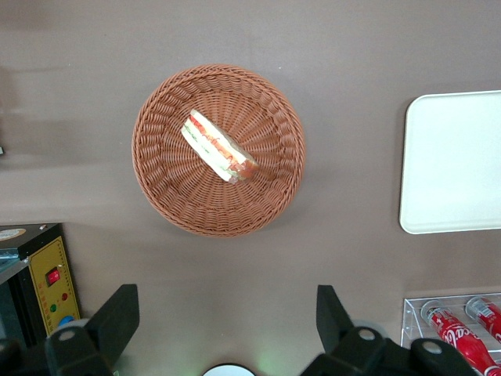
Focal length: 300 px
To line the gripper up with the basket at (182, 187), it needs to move 119 mm left.
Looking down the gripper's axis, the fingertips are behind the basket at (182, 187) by 414 mm.
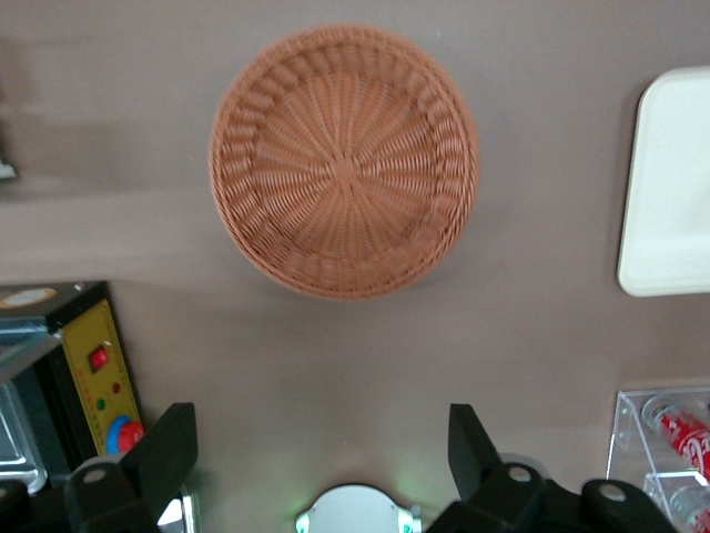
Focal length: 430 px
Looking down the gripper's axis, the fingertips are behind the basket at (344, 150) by 366 mm.
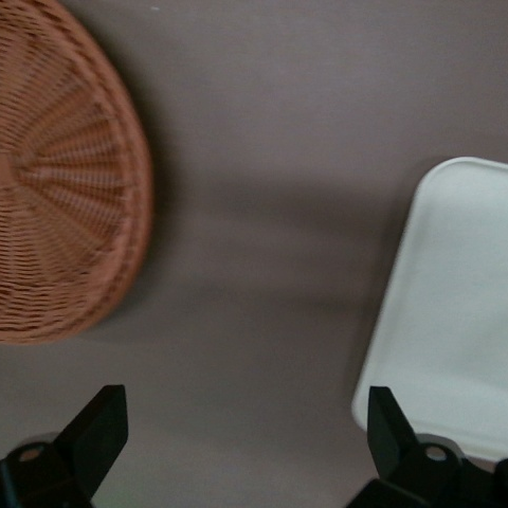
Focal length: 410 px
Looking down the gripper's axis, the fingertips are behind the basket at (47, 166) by 199 mm.
